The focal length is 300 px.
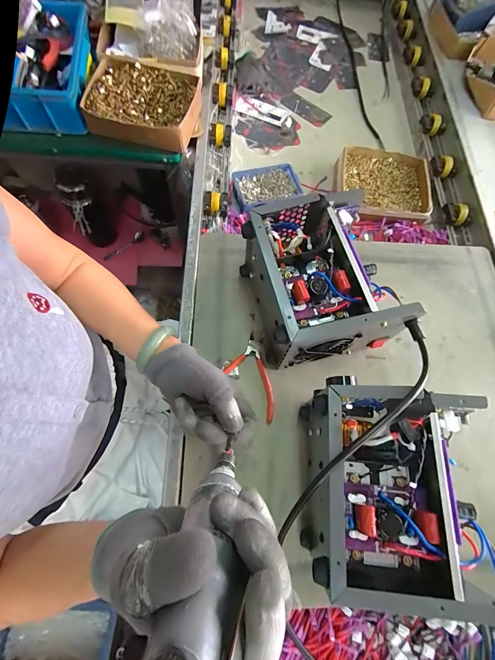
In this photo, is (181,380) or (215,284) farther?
(215,284)

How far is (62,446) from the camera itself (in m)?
0.252

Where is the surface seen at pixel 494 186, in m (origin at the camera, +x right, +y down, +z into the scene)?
(0.567, -0.328, 0.696)

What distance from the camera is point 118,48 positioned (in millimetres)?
685

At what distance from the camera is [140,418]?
51.0 cm

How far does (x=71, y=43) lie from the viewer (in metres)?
0.654

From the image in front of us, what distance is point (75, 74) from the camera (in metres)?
0.614

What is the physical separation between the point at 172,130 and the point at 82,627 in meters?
0.864

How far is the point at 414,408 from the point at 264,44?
1.156 m

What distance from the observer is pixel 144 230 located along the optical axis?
99.4 centimetres

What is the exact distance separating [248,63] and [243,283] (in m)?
0.718

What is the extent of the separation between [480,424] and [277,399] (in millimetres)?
326

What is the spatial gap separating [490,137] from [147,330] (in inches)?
36.52

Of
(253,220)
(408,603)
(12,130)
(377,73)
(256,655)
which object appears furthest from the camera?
(377,73)

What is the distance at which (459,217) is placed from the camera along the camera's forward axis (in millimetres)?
680

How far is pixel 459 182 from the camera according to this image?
714mm

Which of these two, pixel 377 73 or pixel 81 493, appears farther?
pixel 377 73

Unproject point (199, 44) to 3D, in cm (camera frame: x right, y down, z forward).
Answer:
(-11.7, -68.5, 73.4)

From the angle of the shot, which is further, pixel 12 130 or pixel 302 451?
pixel 12 130

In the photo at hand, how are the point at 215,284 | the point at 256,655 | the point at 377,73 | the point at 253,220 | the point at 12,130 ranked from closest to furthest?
the point at 256,655 → the point at 253,220 → the point at 215,284 → the point at 12,130 → the point at 377,73

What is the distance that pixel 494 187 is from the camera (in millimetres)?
695

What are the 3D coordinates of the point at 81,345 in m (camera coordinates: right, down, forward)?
(-0.156, 0.015, 0.275)

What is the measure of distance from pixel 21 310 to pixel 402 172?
2.803ft
